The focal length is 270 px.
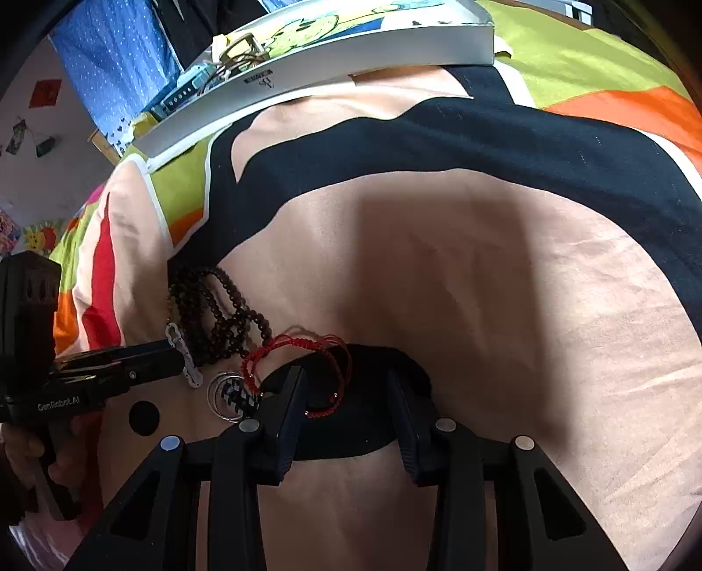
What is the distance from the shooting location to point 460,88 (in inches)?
4.74

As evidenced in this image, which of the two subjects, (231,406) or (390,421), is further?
(231,406)

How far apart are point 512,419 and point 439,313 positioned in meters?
0.051

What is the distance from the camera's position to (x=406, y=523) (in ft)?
0.270

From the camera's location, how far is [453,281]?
0.102 m

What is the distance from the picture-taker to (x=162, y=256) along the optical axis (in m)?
0.204

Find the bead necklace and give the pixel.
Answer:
[215, 316]

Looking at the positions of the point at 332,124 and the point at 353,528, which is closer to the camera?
the point at 353,528

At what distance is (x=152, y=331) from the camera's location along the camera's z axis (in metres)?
0.180

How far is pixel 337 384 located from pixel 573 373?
4.07 inches

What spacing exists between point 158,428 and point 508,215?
23.2 cm

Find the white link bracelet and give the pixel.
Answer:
(184, 355)

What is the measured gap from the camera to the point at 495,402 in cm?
8.5

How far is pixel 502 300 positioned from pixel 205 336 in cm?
18.1

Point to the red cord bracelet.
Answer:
(301, 342)

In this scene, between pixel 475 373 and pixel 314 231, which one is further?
pixel 314 231

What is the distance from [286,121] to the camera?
0.503 feet

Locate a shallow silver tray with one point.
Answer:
(316, 70)

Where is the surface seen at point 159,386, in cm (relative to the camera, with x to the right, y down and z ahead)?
(-13.5, 5.8, 15.4)

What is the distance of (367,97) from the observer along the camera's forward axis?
143mm

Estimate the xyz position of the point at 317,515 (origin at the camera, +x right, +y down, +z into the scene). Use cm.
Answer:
(-1.3, 9.6, 9.6)
